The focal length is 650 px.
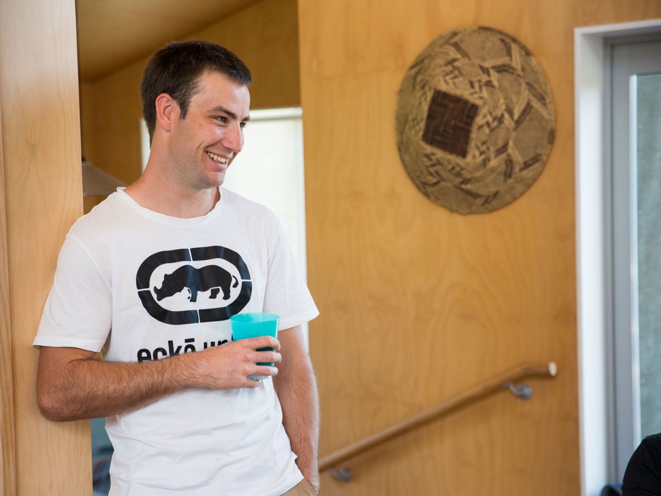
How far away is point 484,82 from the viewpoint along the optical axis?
2538mm

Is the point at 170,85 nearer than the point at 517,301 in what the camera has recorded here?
Yes

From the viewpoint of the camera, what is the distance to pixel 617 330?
2639mm

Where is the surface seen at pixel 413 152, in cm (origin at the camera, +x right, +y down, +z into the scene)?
(34, -40, 272)

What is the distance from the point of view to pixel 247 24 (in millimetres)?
4598

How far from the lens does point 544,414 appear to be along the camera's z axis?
257 cm

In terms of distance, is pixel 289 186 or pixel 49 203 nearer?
pixel 49 203

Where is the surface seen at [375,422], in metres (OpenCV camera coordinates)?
(0.20, 0.79, 2.94)

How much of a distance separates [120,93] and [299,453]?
4.19m

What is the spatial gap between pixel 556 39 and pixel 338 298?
140 centimetres

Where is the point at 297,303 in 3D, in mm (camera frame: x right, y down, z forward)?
(-86, 144, 1694)

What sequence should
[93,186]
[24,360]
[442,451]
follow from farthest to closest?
1. [442,451]
2. [93,186]
3. [24,360]

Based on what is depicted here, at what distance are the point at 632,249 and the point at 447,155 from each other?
2.70ft

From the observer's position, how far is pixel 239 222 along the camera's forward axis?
1582mm

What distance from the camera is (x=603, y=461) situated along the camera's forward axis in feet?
8.64

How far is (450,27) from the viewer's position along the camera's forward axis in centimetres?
264

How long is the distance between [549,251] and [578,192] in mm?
252

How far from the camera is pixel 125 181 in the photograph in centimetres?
512

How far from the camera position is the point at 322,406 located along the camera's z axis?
305cm

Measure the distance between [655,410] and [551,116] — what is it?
1252mm

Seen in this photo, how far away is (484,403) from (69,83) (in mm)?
2037

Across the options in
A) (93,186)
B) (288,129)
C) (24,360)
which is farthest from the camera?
(288,129)
